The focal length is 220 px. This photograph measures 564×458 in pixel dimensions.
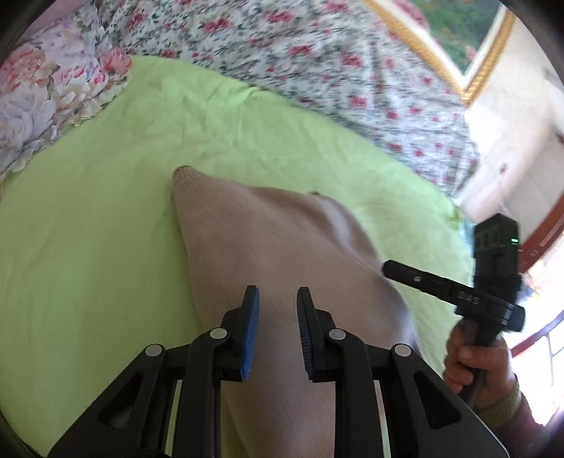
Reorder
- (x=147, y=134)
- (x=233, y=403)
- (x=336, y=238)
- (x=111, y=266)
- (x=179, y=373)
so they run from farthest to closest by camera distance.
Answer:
(x=147, y=134)
(x=336, y=238)
(x=111, y=266)
(x=233, y=403)
(x=179, y=373)

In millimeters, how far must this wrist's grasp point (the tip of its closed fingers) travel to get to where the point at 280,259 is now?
49

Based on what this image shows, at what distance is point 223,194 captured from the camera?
204mm

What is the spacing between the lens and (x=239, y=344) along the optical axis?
74mm

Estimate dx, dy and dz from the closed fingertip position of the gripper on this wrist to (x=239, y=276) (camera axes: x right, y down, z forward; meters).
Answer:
(-0.027, -0.007, 0.021)

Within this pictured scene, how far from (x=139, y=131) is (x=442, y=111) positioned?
801 mm

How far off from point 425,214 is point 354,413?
69.3cm

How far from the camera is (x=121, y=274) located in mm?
154

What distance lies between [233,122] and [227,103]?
47 mm

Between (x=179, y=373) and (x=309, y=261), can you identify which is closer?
(x=179, y=373)

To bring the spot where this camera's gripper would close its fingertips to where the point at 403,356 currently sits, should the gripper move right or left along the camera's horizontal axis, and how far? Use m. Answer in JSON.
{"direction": "right", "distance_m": 0.046}

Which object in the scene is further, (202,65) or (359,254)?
(202,65)

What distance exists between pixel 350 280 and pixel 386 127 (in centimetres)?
45.6

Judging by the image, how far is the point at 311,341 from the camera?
0.078 meters

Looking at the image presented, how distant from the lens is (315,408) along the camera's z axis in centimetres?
10.3

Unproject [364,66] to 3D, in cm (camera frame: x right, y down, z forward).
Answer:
(18.7, -36.6, 33.4)

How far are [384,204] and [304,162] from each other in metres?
0.223

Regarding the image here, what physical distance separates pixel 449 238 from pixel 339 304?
667mm

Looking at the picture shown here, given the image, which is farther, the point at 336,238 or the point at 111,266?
the point at 336,238

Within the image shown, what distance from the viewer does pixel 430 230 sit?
1.663 feet

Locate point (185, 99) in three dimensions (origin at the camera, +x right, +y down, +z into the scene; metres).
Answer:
(-0.164, -0.246, 0.308)

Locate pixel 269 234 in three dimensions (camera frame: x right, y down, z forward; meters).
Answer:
(-0.007, -0.002, 0.192)

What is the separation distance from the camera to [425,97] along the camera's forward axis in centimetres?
42.2

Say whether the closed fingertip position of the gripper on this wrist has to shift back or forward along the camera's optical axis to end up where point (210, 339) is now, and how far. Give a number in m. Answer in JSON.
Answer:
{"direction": "back", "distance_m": 0.058}

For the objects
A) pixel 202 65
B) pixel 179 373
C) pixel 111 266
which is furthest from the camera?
pixel 202 65

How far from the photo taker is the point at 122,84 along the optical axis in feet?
0.818

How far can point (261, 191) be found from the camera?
0.248 metres
